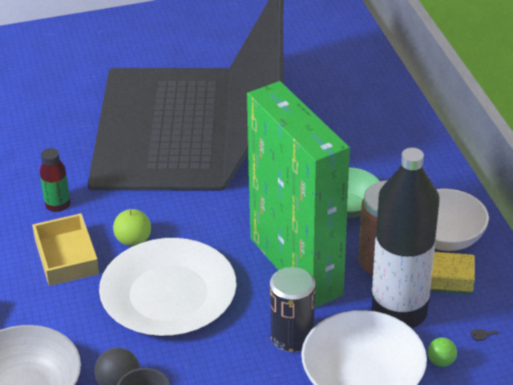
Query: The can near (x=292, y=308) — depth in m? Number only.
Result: 1.82
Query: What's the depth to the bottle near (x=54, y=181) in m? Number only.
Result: 2.09
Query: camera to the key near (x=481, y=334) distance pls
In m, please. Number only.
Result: 1.90
